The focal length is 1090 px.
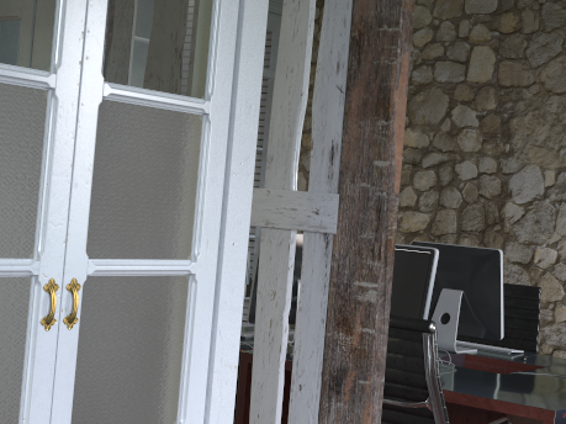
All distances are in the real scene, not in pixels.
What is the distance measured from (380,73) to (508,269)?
3.15m

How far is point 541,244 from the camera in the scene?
5.94 meters

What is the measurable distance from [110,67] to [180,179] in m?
0.37

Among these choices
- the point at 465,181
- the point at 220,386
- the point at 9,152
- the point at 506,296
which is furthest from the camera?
the point at 465,181

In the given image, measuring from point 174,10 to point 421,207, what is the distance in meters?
3.81

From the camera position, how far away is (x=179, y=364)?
2970mm

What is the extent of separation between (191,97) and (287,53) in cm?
58

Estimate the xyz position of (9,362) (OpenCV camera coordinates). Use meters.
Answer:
(-0.61, 0.34, 2.56)

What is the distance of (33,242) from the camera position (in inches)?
102

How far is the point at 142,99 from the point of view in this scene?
2.79 metres

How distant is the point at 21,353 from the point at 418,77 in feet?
14.2

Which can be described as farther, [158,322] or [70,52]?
[158,322]

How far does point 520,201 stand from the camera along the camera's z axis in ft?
19.8

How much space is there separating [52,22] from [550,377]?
2.62m

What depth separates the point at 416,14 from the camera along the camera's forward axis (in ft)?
21.5

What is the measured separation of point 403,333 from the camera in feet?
11.5

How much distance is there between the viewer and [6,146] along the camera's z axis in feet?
8.25

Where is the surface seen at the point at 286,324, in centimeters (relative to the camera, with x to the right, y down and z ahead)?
(1, 35, 338)

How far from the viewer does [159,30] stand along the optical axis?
2830 millimetres

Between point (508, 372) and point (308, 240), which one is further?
point (508, 372)

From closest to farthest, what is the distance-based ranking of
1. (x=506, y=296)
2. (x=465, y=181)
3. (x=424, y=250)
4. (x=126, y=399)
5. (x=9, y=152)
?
(x=9, y=152)
(x=126, y=399)
(x=424, y=250)
(x=506, y=296)
(x=465, y=181)

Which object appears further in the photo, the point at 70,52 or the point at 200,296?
the point at 200,296

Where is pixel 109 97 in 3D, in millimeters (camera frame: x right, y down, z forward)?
(-421, -279, 2722)
